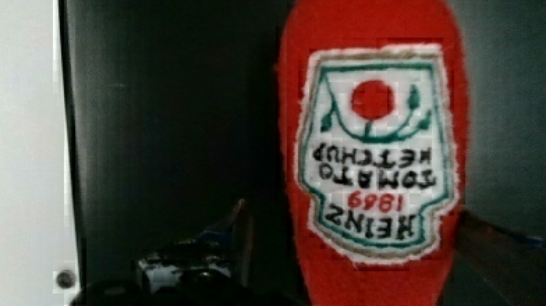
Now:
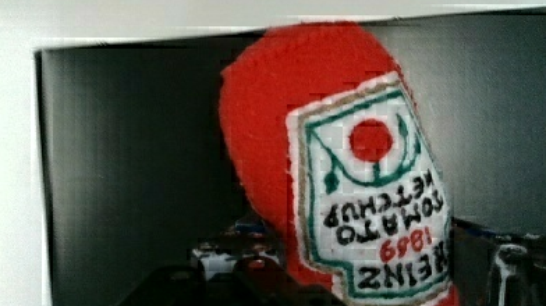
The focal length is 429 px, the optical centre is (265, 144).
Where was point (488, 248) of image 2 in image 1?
on the gripper
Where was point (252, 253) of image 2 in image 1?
on the gripper
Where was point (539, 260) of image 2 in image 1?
on the gripper
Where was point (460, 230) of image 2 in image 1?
on the gripper
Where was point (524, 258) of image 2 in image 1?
on the gripper
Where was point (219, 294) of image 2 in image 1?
on the gripper
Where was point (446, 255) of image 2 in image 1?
moved
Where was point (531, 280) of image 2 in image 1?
on the gripper
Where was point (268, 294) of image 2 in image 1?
on the gripper
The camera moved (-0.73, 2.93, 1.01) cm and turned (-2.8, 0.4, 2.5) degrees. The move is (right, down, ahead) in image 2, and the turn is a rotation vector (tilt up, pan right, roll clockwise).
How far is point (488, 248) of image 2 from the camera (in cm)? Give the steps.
Match in image 1: it moves with the camera, so can't triangulate
Depth ~ 12.5 cm
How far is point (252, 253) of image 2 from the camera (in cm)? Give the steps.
Match in image 1: it moves with the camera, so can't triangulate
Depth ~ 11.5 cm
